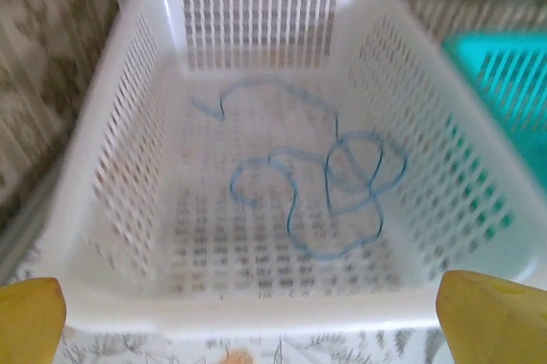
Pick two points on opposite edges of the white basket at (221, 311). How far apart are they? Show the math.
Actual size ≈ 26.9 cm
Opposite edges: (69, 158), (520, 158)
Size in the image = 520 - 69 = 451 px
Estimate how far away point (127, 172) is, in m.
0.279
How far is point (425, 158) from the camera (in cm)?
27.6
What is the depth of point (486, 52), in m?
0.323
